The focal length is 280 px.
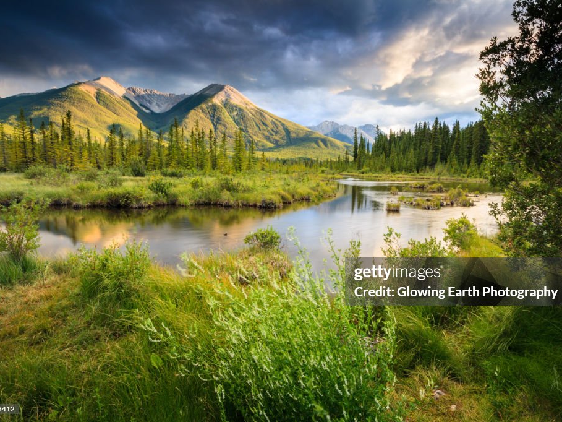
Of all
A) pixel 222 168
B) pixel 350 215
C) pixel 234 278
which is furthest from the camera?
pixel 222 168

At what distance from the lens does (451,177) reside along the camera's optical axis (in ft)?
249

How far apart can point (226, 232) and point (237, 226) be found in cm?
188

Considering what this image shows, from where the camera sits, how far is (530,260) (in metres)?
4.61

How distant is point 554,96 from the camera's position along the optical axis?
4112 mm

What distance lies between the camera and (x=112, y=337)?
463cm

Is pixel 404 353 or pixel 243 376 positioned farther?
pixel 404 353

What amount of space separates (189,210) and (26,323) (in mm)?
21417

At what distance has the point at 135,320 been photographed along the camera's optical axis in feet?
15.1

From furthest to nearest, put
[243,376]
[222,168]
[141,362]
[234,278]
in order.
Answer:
[222,168]
[234,278]
[141,362]
[243,376]

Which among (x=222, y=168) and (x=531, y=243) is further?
(x=222, y=168)

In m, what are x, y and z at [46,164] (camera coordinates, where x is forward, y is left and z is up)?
(58.78, 48.47, 9.66)

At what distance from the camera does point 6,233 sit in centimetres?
751

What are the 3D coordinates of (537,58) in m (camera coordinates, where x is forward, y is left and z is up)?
(4.50, -4.13, 2.45)

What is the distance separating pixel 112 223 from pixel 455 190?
1488 inches

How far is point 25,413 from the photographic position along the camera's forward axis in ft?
10.6

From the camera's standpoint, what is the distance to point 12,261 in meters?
7.24

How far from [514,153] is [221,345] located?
5433mm

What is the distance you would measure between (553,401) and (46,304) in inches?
310

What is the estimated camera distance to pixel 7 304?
5.57 metres

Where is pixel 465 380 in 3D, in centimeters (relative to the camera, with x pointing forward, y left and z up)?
(377, -249, -228)

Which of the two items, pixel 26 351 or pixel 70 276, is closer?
pixel 26 351

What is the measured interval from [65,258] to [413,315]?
9.70 m
